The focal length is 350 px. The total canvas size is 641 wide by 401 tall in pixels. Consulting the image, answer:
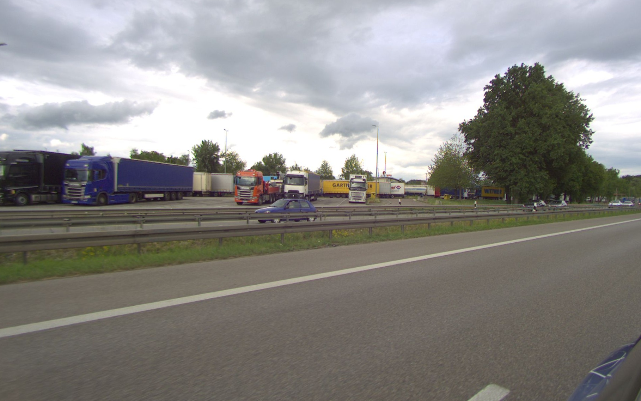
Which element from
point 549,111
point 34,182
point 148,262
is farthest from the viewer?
point 549,111

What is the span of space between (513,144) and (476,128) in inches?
306

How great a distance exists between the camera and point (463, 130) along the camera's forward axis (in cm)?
6462

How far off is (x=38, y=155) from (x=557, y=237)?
112 feet

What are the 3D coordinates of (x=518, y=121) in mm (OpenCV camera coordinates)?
(34366, -13109, 60677)

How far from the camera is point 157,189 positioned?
1408 inches

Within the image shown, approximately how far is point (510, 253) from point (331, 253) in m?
4.96

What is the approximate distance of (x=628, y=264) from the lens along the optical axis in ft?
26.7

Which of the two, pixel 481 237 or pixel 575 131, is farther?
pixel 575 131

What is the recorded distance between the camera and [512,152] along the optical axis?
56.4 metres

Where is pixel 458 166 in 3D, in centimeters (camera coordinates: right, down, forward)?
(2596, -613, 6580)

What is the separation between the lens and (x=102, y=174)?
28.2 meters

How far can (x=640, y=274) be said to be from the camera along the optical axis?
701 cm

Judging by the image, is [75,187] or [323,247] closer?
[323,247]

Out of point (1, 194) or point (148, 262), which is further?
point (1, 194)

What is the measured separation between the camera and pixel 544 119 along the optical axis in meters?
53.6

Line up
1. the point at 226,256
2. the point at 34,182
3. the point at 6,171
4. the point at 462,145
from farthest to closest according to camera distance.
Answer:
the point at 462,145 → the point at 34,182 → the point at 6,171 → the point at 226,256

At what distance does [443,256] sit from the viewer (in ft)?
29.9

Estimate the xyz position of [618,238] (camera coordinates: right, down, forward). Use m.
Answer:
(11.68, 1.43, 13.72)

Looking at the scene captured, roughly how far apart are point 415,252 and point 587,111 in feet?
197

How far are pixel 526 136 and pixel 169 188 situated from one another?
174 feet

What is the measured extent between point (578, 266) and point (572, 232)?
9796mm

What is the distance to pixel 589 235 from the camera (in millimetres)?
14690
